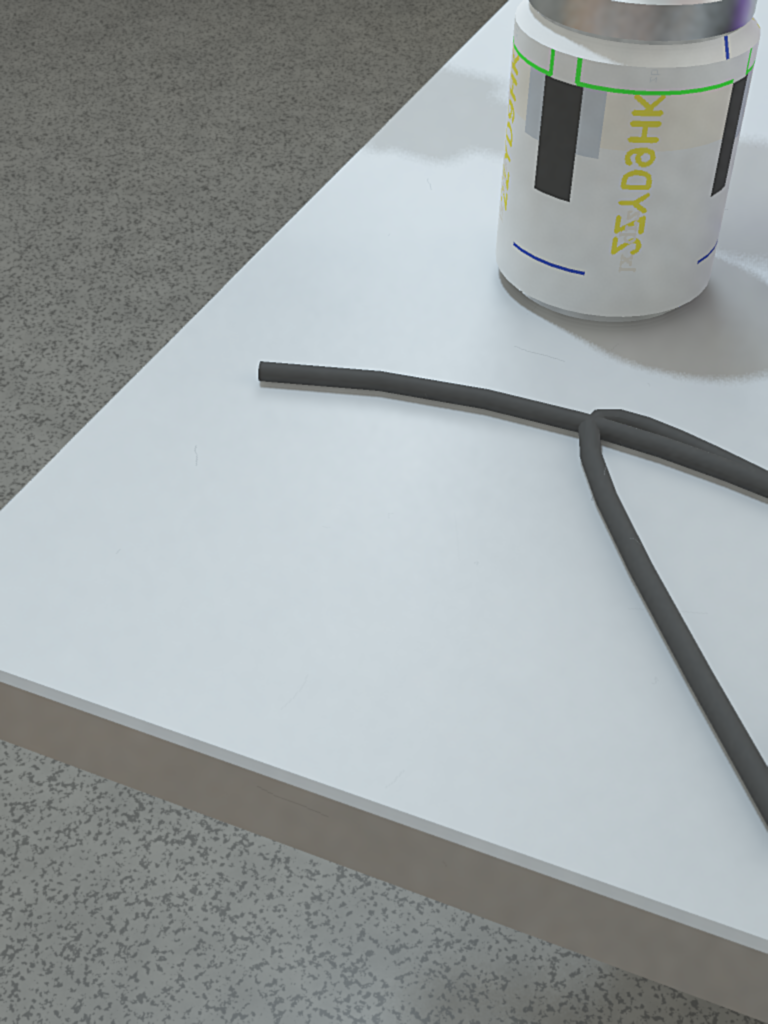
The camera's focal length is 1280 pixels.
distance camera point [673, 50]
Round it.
It's roughly 0.40 m from the lens.
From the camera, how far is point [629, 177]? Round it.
Its depth is about 0.42 m.
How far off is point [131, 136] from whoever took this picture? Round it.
Close to 2.31 m.
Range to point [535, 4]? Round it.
Approximately 0.41 m.
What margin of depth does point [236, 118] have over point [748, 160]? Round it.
1.80 m farther.
